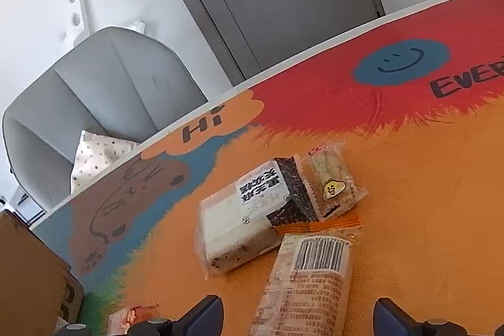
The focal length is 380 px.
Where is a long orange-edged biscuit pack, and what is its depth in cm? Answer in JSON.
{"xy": [303, 309], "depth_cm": 15.6}
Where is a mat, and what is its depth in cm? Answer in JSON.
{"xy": [486, 194], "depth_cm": 18.5}
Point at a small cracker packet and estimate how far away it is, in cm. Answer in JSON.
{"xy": [330, 183], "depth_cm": 21.3}
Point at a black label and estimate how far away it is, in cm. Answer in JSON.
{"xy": [250, 218], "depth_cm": 20.6}
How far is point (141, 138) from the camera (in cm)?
83.8
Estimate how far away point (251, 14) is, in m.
1.597
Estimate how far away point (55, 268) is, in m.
0.238
